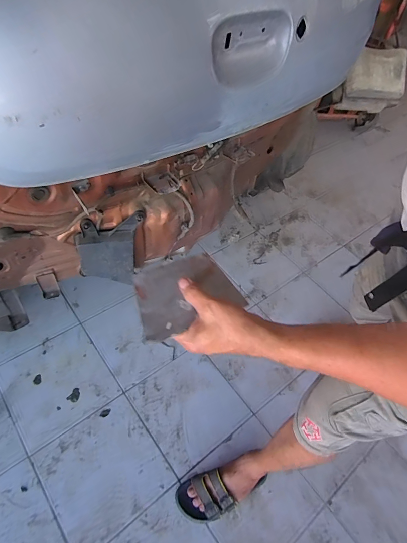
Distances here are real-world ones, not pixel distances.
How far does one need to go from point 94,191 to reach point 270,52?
0.392 meters

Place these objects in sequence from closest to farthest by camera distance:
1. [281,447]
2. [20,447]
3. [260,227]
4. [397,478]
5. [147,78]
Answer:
[147,78] → [281,447] → [20,447] → [397,478] → [260,227]

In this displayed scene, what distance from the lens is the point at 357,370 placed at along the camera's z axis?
1.083 feet

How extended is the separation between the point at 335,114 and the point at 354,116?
134 mm

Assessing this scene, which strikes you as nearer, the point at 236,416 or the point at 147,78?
the point at 147,78

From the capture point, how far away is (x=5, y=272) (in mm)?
731

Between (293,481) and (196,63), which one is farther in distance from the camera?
(293,481)

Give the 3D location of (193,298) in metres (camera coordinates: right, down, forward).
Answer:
(-0.012, 0.034, 0.392)

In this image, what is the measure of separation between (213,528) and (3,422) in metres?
0.659

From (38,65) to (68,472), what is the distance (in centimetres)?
93.6

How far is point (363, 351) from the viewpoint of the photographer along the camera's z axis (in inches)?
12.86

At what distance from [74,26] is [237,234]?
1.178 m

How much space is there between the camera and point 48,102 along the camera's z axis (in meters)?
0.376

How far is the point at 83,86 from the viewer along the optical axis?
0.389m

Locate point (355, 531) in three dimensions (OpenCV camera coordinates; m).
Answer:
(0.414, 0.709, 0.857)

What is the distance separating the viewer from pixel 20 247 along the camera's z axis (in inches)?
28.08

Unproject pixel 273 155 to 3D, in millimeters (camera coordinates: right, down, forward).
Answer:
(253, -417, 1177)

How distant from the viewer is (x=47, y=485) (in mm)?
824

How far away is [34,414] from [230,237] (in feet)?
3.311

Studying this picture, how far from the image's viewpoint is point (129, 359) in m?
1.062

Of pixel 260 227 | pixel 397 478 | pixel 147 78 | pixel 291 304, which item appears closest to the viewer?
pixel 147 78

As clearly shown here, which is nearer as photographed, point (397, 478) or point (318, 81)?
point (318, 81)

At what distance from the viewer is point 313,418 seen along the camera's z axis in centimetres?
54.1
